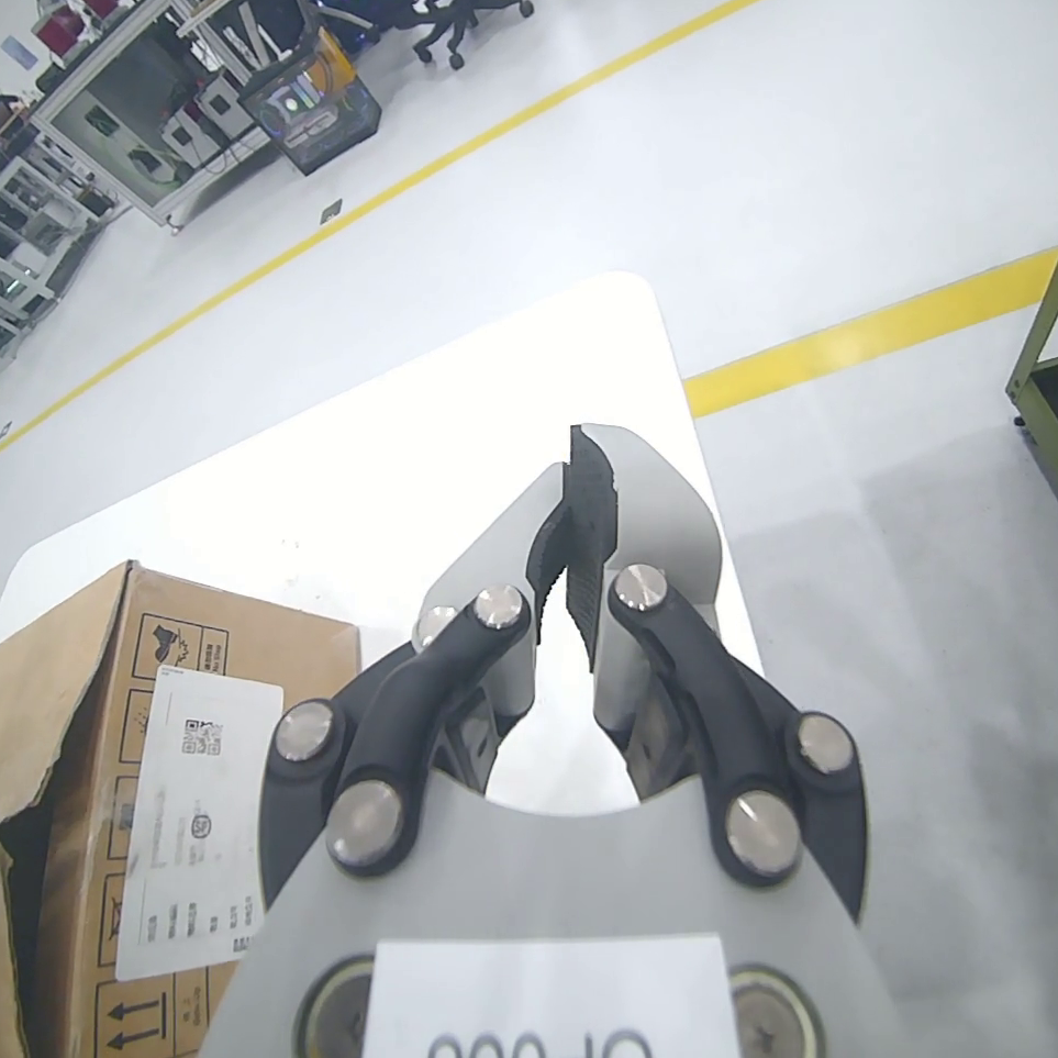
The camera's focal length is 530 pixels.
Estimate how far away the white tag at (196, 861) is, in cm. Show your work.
Physical size ≈ 12.8 cm
Edges: (186, 969), (214, 675)
Size in pixels = sqrt((214 - 186)^2 + (969 - 675)^2) = 295 px
Depth = focal length * physical size / size in pixels = 530 * 12.8 / 295 = 23.0 cm
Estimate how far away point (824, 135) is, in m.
1.253
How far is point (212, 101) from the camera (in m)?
2.661
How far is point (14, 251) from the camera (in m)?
3.818
